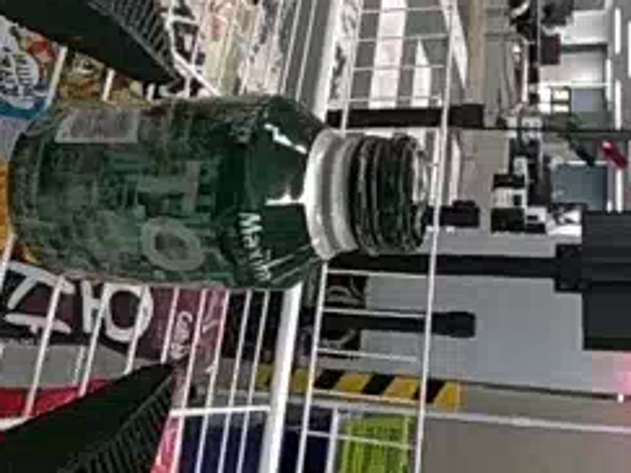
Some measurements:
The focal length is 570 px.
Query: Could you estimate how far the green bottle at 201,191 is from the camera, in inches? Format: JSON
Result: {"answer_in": 6.5}
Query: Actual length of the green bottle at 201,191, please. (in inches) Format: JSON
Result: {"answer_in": 5.2}
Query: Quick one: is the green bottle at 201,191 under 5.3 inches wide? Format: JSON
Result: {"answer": true}
